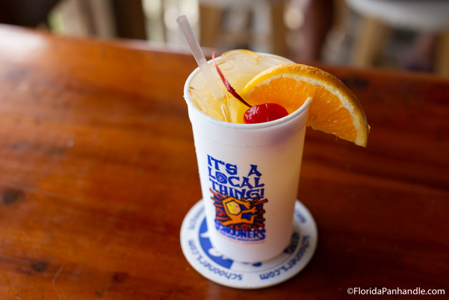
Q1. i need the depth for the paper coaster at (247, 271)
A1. 500 mm

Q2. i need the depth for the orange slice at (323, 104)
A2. 444 mm

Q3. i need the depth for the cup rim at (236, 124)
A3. 417 mm

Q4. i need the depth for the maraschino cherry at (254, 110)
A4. 432 mm

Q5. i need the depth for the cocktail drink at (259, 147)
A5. 428 mm

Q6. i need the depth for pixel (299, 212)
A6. 552 mm

